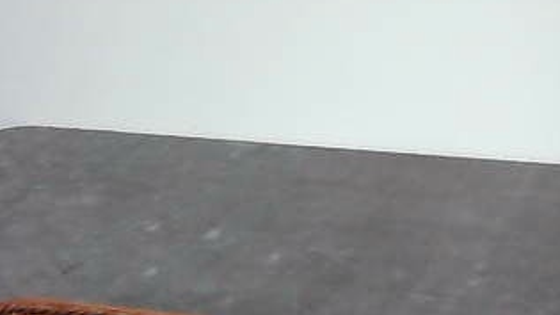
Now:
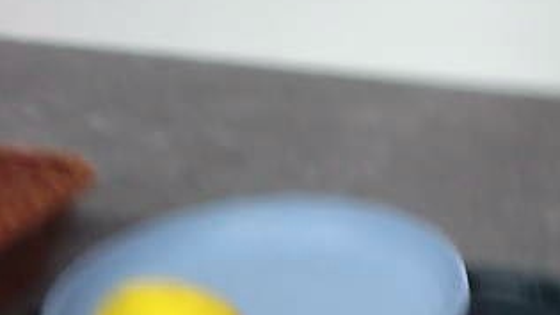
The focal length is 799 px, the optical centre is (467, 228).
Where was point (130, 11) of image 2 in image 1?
[227, 108]
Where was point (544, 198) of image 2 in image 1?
out of view
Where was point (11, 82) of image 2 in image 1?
[128, 191]
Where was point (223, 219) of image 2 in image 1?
out of view
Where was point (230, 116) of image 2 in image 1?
[333, 222]
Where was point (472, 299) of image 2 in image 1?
out of view
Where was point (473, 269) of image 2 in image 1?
out of view
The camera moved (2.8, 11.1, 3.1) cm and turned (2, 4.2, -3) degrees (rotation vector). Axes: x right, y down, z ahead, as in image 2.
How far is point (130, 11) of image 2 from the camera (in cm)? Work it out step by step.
Match in image 1: (227, 108)
Lens distortion: small
Corrected for the turn = (227, 108) rotated by (-2, -4.2, 3) degrees = (169, 120)
Shift in y = 120 - 11 = 109 px
Pixels from centre = 120 - 228 = -108 px
Depth = (focal length * move down - pixels from centre * move ahead) / shift = (799 * 11.1 - (-108) * 3.1) / 109 = (8868.9 - (-334.8)) / 109 = 9203.7 / 109 = 84.4 cm
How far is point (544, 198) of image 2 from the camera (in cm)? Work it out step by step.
Match in image 1: out of view, so can't triangulate
Estimated depth ≈ 56.6 cm
